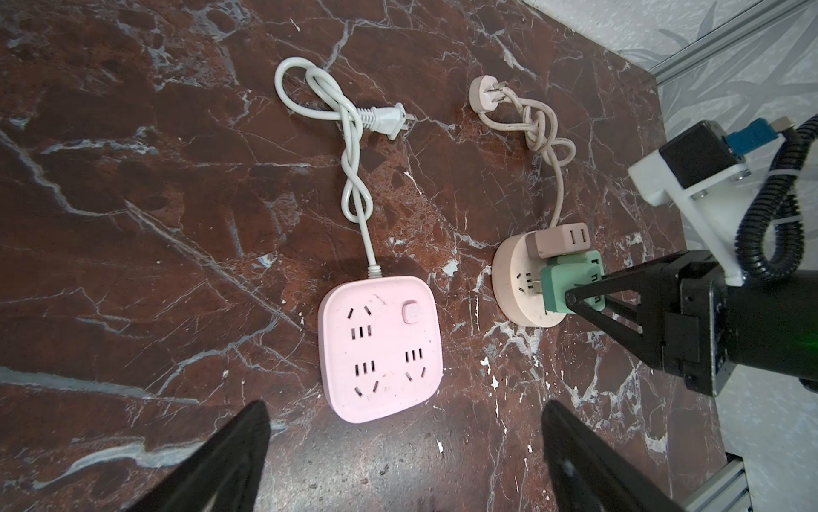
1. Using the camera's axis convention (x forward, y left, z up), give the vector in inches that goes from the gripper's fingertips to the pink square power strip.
(5.2, 0.8, -0.1)
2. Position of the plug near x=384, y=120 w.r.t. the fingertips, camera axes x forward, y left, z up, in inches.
(6.6, 0.8, 6.5)
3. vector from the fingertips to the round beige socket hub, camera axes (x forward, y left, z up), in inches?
(8.2, -4.5, 1.5)
